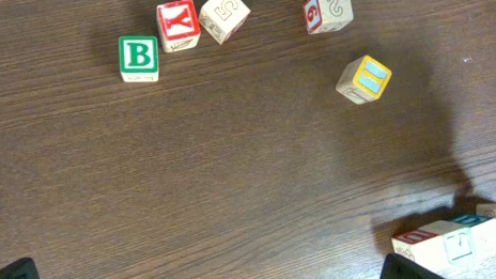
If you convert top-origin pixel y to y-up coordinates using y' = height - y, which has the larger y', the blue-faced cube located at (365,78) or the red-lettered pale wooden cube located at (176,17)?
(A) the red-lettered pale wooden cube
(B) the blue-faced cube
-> A
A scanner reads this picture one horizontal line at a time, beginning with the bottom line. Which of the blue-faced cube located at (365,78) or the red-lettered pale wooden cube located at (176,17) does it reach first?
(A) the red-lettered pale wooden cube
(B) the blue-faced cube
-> B
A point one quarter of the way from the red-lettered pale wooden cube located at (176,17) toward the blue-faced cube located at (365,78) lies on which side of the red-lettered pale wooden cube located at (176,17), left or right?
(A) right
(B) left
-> A
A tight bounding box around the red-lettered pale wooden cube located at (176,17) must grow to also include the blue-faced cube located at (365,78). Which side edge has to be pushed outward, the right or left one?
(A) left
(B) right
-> B
